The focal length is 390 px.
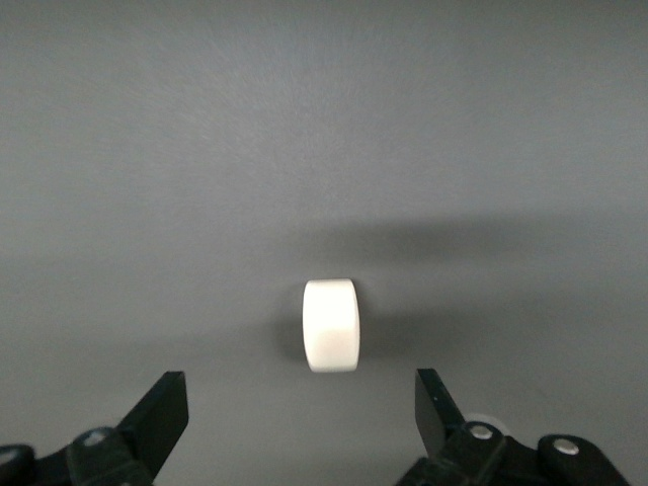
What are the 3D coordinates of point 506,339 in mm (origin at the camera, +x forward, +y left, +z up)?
(289, -133, -68)

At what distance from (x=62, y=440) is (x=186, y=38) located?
12.64 inches

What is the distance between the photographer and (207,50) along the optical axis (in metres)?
0.257

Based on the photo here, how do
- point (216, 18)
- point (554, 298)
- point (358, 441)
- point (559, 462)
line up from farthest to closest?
1. point (358, 441)
2. point (554, 298)
3. point (216, 18)
4. point (559, 462)

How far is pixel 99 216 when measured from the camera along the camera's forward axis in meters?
0.279

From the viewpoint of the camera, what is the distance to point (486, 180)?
0.269 m

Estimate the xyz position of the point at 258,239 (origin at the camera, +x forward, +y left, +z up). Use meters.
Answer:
(0.279, 0.049, 0.006)

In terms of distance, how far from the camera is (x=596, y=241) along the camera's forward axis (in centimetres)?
27.4

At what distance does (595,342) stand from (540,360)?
42 millimetres

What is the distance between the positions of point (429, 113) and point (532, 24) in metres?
0.084

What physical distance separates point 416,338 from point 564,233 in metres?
0.128

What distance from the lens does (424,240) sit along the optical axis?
277 mm

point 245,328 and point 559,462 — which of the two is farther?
point 245,328

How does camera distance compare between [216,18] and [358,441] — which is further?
[358,441]

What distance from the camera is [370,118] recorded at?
263 mm

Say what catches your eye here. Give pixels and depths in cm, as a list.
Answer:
- bun [331, 325]: 25.3 cm

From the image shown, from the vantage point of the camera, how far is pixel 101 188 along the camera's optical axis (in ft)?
0.902

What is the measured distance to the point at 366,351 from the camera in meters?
0.293
